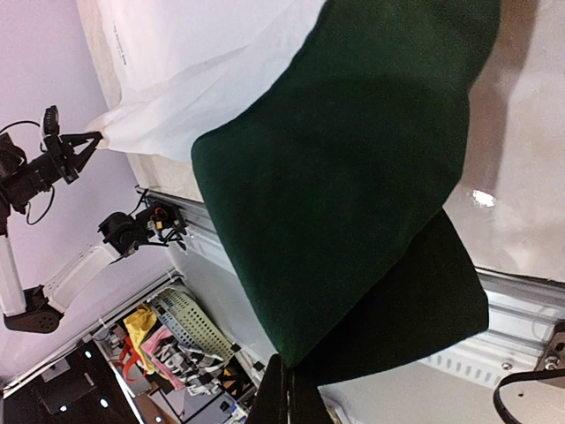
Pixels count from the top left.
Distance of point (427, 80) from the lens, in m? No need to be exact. 0.12
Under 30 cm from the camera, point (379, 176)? yes
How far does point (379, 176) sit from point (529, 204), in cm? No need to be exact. 10
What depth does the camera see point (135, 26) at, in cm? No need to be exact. 35
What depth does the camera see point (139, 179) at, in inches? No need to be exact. 28
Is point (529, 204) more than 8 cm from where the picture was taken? yes
